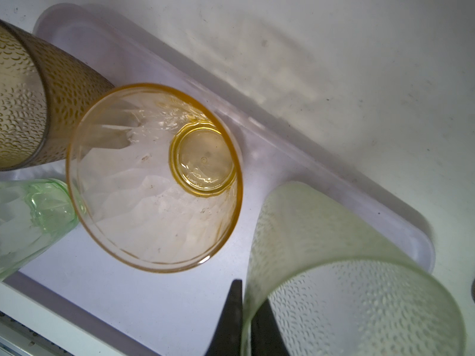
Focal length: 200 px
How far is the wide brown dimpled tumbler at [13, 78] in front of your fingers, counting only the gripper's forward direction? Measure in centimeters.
roughly 8.8cm
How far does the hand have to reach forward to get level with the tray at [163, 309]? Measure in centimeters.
roughly 7.0cm
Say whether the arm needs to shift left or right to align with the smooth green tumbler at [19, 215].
left
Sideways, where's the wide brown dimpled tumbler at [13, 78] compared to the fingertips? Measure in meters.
0.156m left
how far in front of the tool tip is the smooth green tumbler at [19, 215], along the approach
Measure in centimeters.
roughly 5.8cm
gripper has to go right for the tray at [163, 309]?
no
